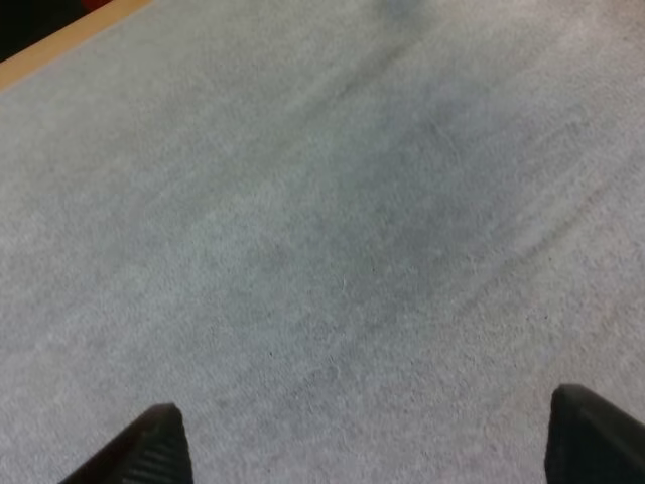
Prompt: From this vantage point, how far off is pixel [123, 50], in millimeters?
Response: About 574mm.

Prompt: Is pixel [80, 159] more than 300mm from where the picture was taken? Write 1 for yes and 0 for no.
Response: 1

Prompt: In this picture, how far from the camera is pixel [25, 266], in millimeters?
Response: About 458mm.

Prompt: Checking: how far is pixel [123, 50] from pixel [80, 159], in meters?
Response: About 0.129m.

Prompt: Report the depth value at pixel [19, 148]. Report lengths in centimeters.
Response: About 51.7cm.

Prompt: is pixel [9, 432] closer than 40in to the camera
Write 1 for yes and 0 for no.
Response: 1

